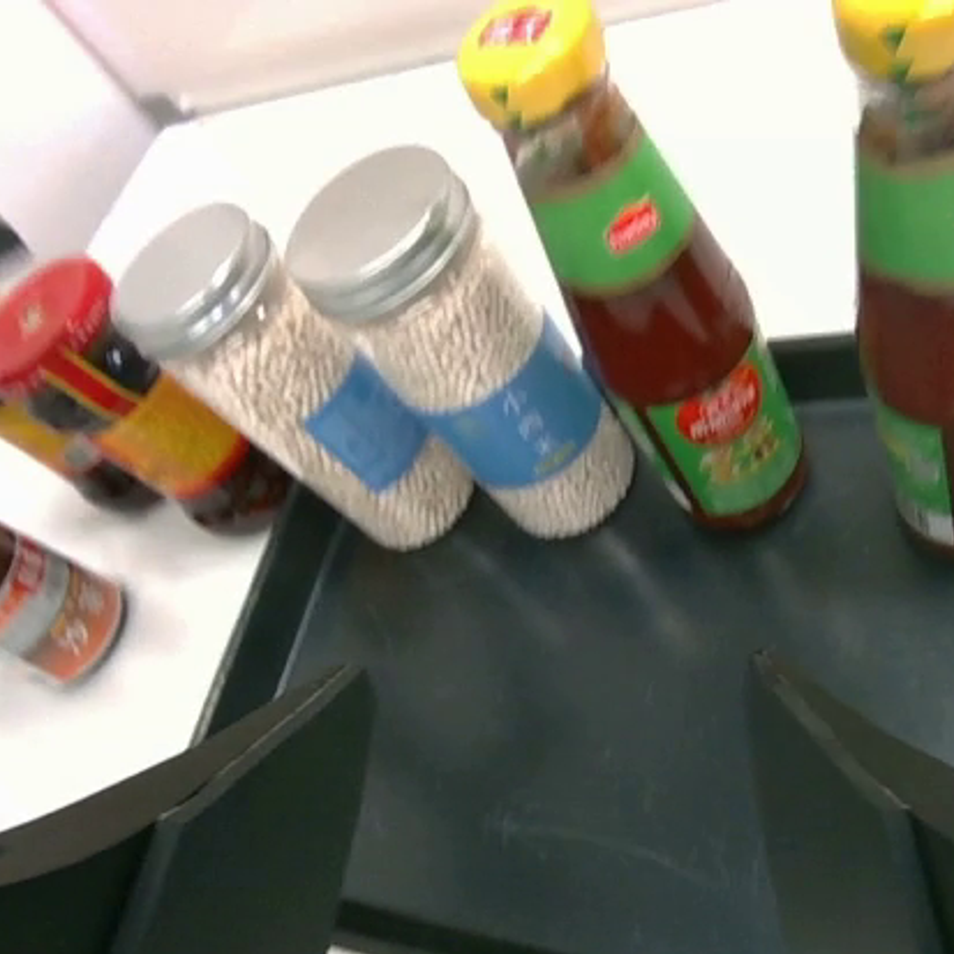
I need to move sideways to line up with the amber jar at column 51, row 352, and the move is 19.6 cm left.
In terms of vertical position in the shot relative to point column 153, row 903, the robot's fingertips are further up.
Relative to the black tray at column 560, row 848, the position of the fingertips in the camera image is higher.
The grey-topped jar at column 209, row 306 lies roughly 20.1 cm from the fingertips.
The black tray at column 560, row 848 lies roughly 18.0 cm from the fingertips.
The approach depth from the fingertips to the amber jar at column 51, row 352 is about 20.0 cm.
